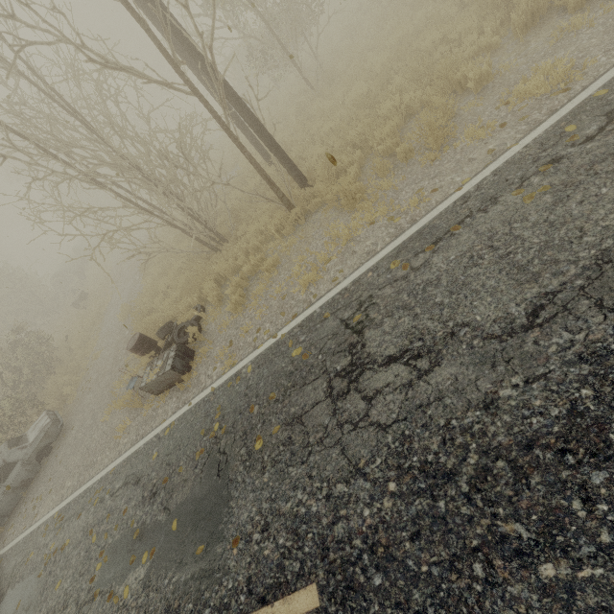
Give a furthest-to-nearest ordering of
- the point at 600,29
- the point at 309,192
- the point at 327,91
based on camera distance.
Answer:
the point at 327,91 > the point at 309,192 > the point at 600,29

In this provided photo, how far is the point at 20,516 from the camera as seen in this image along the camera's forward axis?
9.20 meters

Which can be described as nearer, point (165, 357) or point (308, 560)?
point (308, 560)

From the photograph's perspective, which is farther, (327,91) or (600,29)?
(327,91)

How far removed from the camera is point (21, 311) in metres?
23.2

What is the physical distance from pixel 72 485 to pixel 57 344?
12.9 metres

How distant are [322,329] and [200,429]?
299cm

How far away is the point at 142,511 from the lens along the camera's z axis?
17.7 feet

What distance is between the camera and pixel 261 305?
7.01m

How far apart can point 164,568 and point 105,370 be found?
9682mm

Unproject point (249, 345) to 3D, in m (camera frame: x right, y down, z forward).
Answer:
(-1.19, 0.81, 6.40)

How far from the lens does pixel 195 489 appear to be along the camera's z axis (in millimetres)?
4867

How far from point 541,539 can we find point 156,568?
496 centimetres

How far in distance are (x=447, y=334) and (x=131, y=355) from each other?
1090 cm

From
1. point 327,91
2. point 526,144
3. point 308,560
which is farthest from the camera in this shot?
point 327,91

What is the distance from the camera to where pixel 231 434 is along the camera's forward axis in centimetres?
505

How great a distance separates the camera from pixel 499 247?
3818 millimetres

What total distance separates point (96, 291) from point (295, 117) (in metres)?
17.8

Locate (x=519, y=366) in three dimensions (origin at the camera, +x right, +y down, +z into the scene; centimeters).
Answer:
(206, 57, 298)

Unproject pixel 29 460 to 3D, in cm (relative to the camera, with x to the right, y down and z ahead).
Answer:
(-902, 497, 997)

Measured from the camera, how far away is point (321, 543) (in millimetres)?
3242

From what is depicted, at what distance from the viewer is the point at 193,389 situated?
22.5ft
